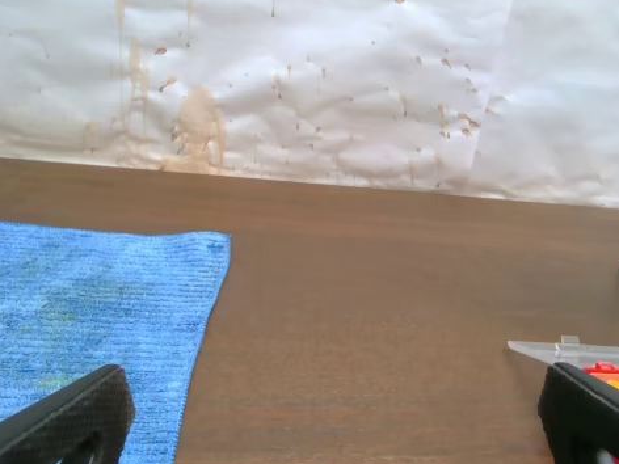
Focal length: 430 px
How far back is the surface at column 378, row 84 relative to the surface at column 534, row 405, as seen by the camera? Just about 25.8 centimetres.
In this image, is the surface at column 147, row 382 over 46 centimetres away from the camera? No.
The surface at column 297, row 313 or the surface at column 501, row 442, which one's closer? Closer: the surface at column 501, row 442
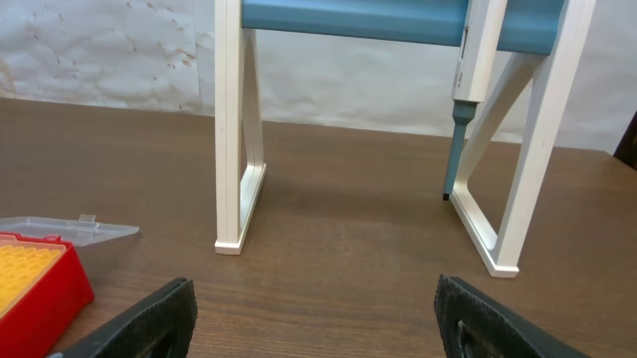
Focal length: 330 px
In this image, is the surface at column 423, row 52 over 31 centimetres away from the camera? Yes.
The surface at column 621, row 317 or the surface at column 28, row 269, which one's closer? Closer: the surface at column 28, row 269
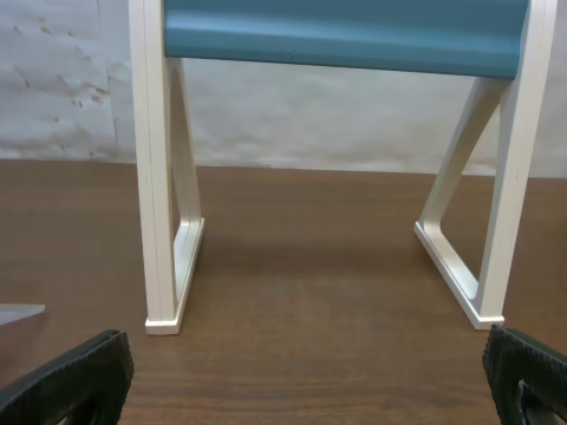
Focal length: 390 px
In this image, is the surface at column 129, row 181 over 20 centimetres away from the camera? Yes.
The surface at column 221, row 144 or the surface at column 513, row 390, which one's closer? Closer: the surface at column 513, row 390
